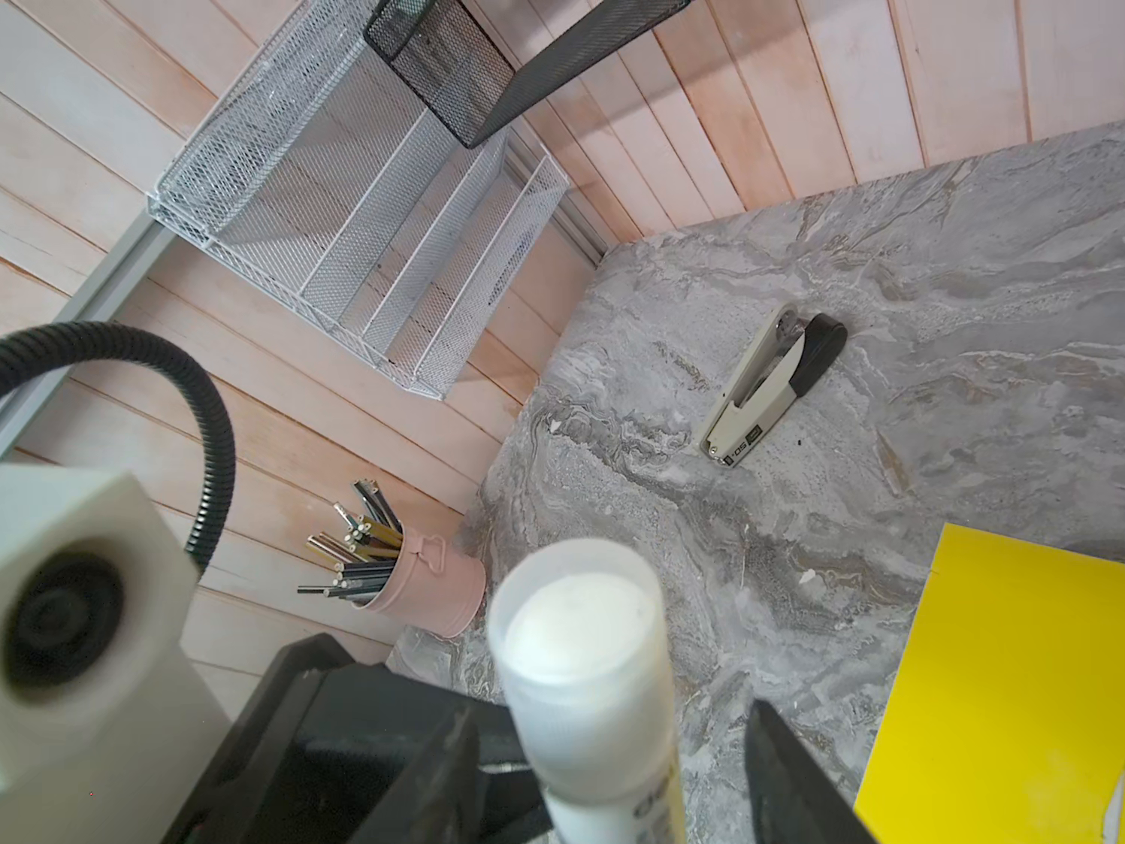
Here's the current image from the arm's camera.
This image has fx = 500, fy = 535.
If this photo were printed and then turned round through a full circle, which side would the stapler be on, left or right? Answer: right
After a vertical flip (top swapped with bottom), which half of the image would the stapler be in, right or left? Answer: right
